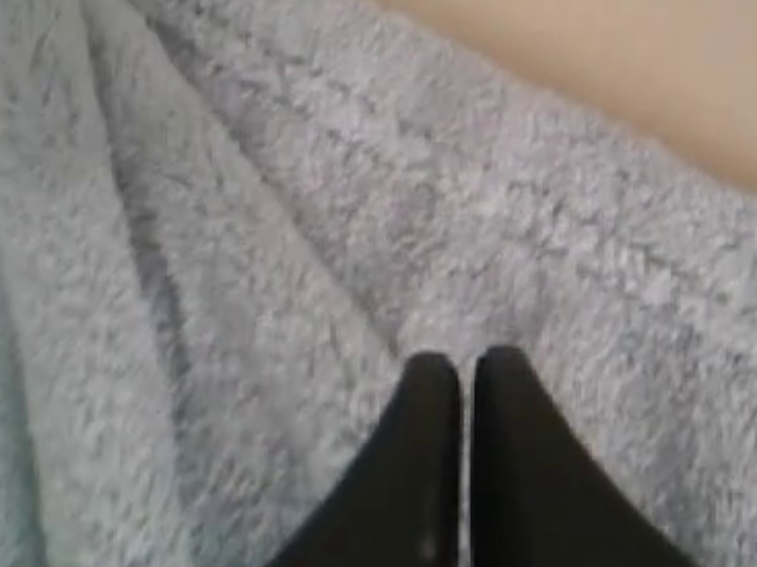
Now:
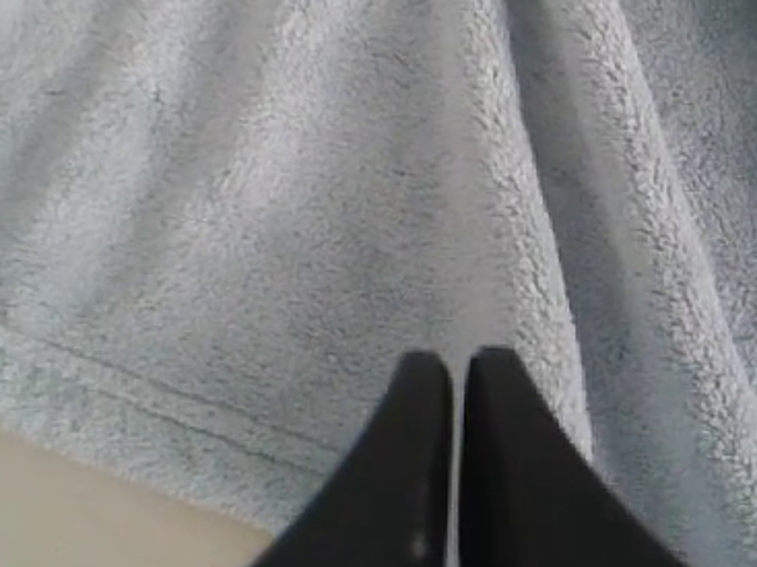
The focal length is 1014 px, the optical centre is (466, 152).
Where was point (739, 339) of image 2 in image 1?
out of view
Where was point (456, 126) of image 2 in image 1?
out of view
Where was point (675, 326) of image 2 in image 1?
out of view
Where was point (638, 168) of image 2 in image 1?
out of view
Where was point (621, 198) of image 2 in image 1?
out of view
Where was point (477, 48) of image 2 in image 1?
out of view
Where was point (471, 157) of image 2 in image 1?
out of view
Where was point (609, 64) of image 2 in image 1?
out of view
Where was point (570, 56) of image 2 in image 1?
out of view
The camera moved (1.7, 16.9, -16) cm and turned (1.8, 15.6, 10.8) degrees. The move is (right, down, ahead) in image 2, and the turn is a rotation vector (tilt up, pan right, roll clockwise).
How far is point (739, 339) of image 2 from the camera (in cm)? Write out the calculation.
In image 1: out of view, so can't triangulate
Estimated depth ≈ 27.1 cm
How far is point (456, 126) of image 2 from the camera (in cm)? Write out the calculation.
In image 1: out of view, so can't triangulate
Estimated depth ≈ 28.2 cm
